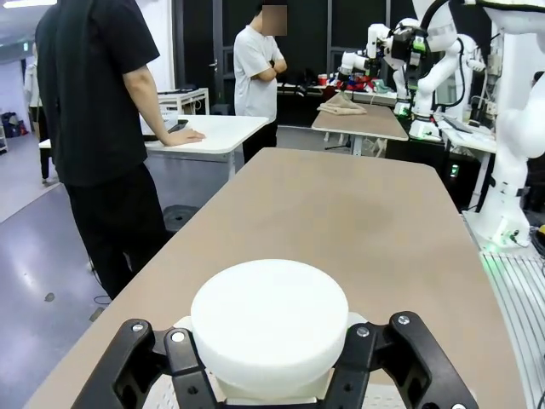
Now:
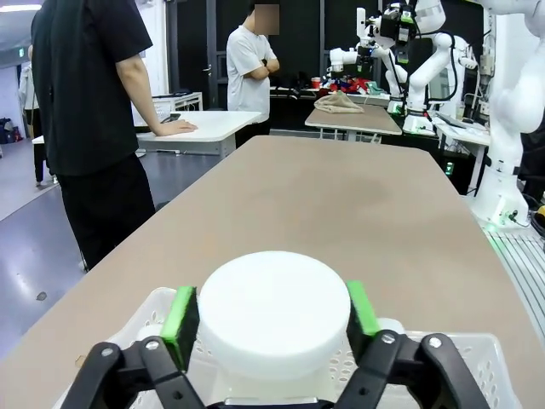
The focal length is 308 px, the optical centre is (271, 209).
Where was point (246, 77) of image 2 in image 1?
[253, 78]
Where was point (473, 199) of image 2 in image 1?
[475, 216]
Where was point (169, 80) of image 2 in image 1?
[175, 75]
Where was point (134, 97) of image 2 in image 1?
[142, 108]
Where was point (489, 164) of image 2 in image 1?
[493, 185]
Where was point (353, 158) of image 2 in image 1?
[360, 177]
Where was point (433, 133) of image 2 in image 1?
[439, 138]
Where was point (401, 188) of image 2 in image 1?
[405, 213]
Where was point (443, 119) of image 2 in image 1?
[449, 123]
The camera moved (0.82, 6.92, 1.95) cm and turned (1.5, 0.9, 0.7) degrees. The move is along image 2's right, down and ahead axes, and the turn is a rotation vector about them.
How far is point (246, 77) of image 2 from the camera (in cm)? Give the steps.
Match in image 1: (253, 78)
Lens distortion: too large to triangulate
Estimated depth ≈ 201.3 cm
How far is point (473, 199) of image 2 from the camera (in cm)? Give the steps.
Match in image 1: (475, 216)
Lens distortion: too large to triangulate
Estimated depth ≈ 83.3 cm
